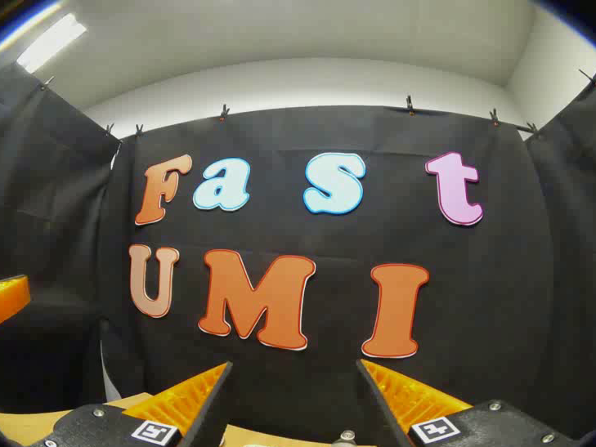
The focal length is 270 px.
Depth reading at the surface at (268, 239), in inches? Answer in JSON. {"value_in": 30}
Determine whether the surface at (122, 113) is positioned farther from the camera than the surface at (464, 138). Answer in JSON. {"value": true}
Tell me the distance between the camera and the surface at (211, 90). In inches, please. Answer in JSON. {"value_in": 59}
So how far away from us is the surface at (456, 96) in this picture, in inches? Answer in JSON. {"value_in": 46}
